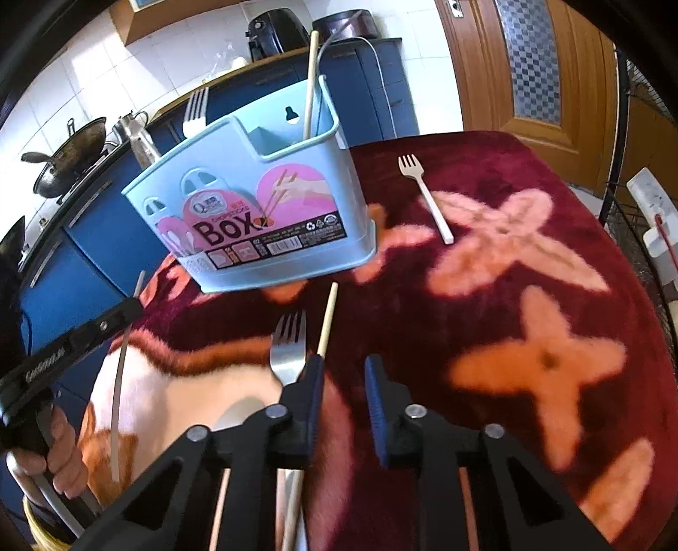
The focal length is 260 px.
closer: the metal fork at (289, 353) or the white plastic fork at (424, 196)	the metal fork
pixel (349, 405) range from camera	12.6 centimeters
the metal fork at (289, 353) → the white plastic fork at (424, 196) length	18.5 centimeters
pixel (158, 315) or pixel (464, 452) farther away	pixel (158, 315)
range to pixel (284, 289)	21.2 centimeters
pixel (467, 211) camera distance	20.9 centimeters
